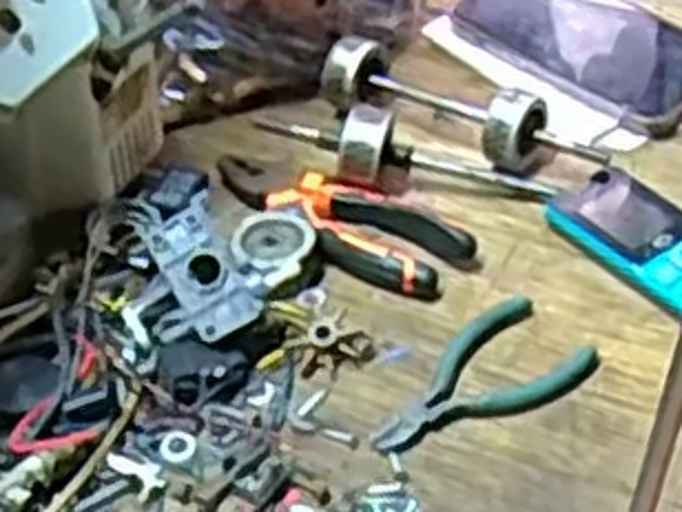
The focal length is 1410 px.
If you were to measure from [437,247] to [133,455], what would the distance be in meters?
0.193

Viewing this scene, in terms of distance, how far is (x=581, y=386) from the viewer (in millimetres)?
658

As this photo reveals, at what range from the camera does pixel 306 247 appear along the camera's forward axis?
2.335 ft

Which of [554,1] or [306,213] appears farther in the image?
[554,1]

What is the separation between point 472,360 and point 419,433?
0.170ft

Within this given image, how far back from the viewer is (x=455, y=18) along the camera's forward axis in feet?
2.857

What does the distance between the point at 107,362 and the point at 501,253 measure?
0.207 metres

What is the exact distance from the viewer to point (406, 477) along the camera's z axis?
0.624 meters

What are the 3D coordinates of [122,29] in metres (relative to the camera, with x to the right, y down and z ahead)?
(-0.114, -0.118, 0.744)

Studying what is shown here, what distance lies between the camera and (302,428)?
648 millimetres

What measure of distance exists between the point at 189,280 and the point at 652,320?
225mm

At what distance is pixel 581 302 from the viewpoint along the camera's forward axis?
0.696 meters

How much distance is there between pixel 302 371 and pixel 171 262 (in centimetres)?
8.0

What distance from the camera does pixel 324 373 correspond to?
0.673m

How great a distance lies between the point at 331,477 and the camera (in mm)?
627

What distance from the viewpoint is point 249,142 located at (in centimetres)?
80.6

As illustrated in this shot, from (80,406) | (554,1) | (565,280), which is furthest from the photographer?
(554,1)

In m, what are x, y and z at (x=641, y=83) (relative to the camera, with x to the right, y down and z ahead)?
(0.178, -0.102, 0.831)

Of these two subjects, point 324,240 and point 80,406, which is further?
point 324,240

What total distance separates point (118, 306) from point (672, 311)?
0.273 metres

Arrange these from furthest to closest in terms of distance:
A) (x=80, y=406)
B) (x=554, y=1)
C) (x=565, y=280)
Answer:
1. (x=554, y=1)
2. (x=565, y=280)
3. (x=80, y=406)

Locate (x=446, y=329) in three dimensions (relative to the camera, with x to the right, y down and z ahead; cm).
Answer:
(5.2, 3.6, 69.4)

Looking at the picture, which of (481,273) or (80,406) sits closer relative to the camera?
(80,406)
